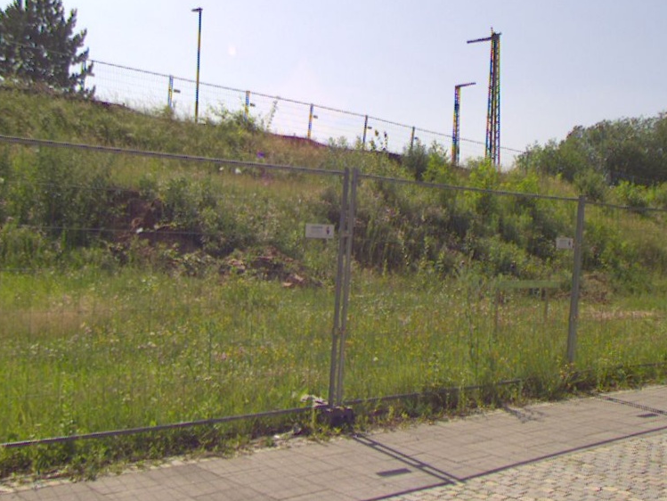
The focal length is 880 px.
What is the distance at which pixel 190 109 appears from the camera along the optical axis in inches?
1283

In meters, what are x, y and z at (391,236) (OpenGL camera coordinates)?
(1.45, 0.33, -22.63)

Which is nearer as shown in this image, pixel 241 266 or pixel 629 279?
pixel 241 266

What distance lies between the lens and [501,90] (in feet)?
216

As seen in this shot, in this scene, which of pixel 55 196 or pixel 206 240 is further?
pixel 206 240

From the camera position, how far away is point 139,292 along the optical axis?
13.1m

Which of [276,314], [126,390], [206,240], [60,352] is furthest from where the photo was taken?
[206,240]

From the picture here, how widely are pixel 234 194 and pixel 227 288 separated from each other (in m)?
6.49

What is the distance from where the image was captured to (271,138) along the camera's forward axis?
32259 millimetres

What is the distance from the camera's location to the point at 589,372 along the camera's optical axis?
974 cm

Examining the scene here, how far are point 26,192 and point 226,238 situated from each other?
14.3 feet

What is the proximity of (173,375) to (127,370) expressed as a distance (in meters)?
0.57

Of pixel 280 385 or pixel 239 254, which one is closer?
pixel 280 385

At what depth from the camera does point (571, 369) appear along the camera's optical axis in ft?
30.1

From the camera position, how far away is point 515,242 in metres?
25.6

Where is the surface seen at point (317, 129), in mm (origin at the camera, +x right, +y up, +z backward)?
(-693, 4752, -36118)

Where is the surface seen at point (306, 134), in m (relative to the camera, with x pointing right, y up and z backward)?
(-1.13, 4.51, -35.81)

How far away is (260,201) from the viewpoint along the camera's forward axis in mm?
20909

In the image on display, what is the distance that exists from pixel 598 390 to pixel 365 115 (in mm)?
29990

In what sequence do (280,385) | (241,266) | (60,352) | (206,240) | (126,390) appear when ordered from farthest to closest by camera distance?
(206,240) → (241,266) → (60,352) → (280,385) → (126,390)

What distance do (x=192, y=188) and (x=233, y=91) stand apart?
46.1ft

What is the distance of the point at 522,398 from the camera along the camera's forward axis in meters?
8.45

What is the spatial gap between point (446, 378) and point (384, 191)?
17.3 meters
